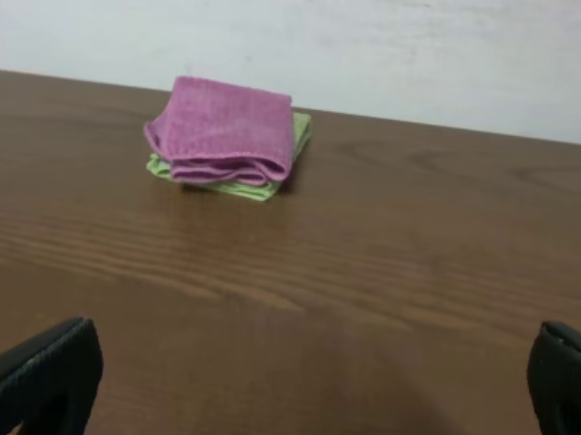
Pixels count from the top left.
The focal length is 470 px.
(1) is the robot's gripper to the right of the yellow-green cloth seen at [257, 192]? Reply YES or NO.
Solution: YES
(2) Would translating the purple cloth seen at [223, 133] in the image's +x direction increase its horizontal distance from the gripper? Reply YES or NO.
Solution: NO
